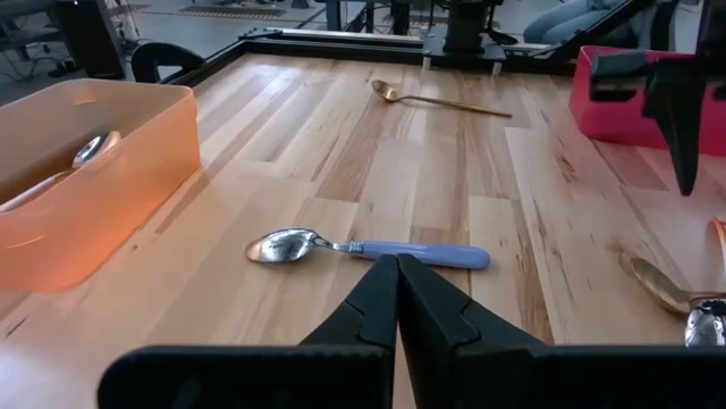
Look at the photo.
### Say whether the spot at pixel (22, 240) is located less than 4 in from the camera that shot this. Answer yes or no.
No

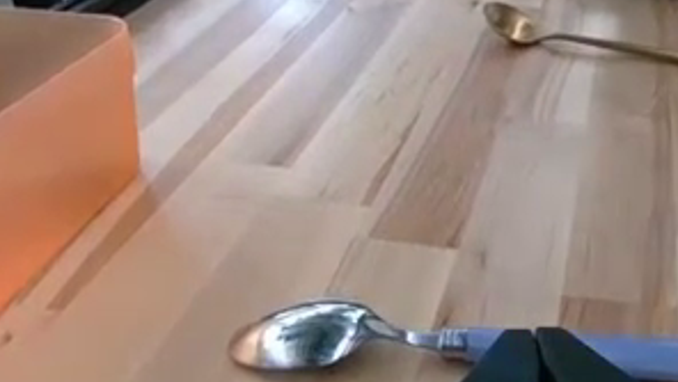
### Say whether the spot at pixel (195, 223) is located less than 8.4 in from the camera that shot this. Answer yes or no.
No

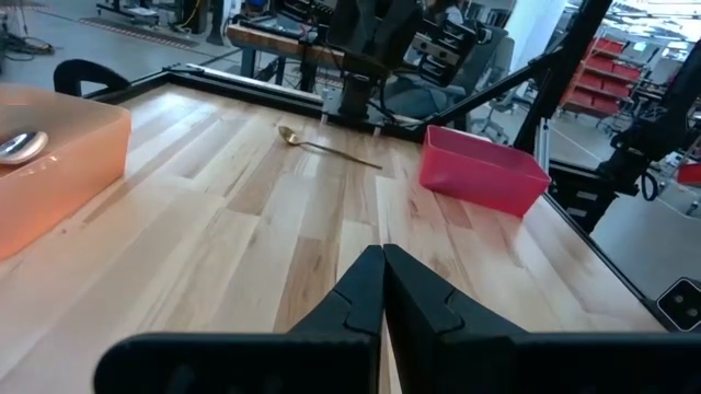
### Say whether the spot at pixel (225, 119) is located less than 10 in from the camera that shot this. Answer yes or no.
No

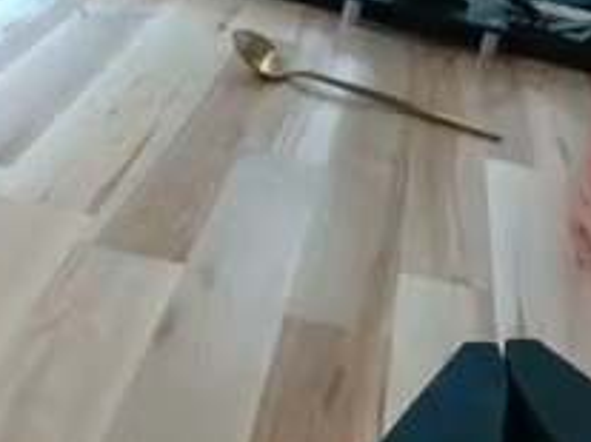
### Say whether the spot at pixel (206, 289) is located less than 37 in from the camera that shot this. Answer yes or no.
Yes

